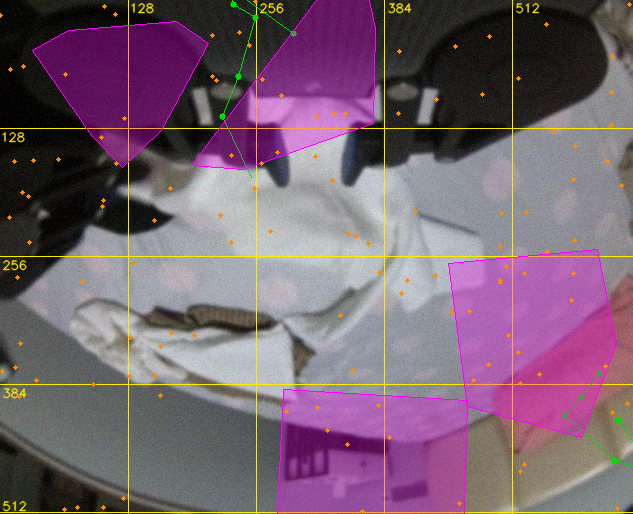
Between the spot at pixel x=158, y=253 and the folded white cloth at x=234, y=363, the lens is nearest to the spot at pixel x=158, y=253.
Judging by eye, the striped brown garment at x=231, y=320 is 50 centimetres from the camera.
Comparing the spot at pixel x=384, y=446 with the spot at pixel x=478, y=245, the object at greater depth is the spot at pixel x=384, y=446.
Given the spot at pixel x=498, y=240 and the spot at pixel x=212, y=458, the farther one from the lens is the spot at pixel x=212, y=458.
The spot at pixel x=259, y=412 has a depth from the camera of 86 centimetres.
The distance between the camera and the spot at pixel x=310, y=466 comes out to 129 centimetres.
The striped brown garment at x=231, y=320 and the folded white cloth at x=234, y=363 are 9 centimetres apart.
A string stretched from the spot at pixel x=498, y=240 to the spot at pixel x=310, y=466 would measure 146 centimetres.
